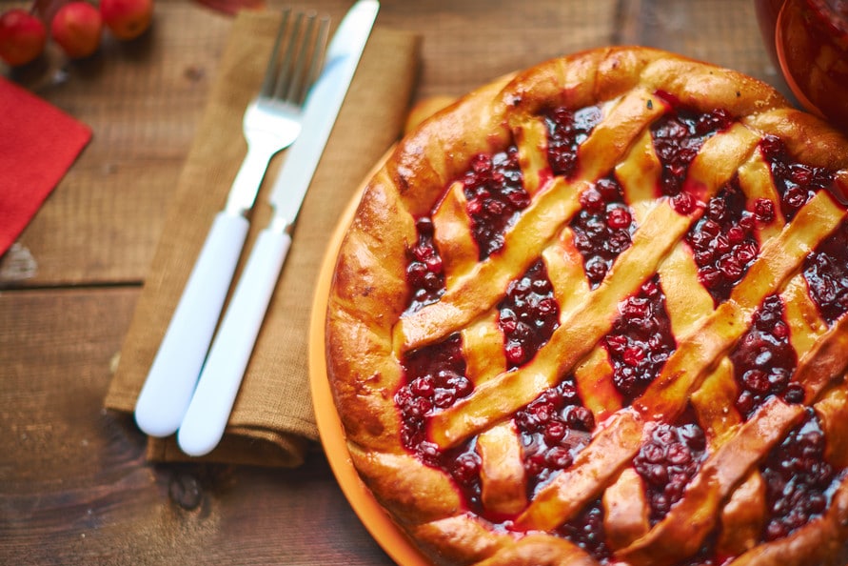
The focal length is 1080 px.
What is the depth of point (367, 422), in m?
0.41
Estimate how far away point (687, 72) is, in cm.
43.8
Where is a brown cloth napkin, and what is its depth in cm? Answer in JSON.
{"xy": [204, 194], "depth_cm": 49.7}
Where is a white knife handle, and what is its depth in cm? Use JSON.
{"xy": [233, 346], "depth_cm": 45.8}
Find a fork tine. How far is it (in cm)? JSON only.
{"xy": [300, 62], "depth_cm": 49.9}
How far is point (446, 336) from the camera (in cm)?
42.3
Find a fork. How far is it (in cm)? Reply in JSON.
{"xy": [232, 222], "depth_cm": 47.3}
